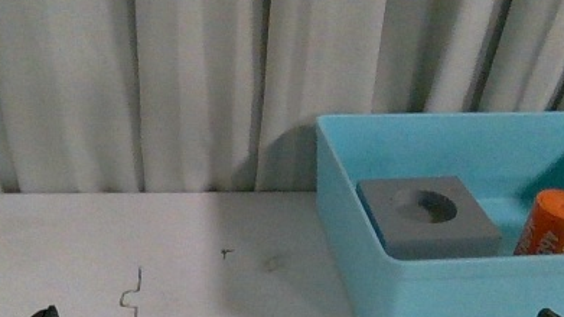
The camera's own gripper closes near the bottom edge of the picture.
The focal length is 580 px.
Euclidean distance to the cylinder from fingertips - 0.417 meters.
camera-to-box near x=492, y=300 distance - 0.393 meters.
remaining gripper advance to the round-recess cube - 0.317 meters.
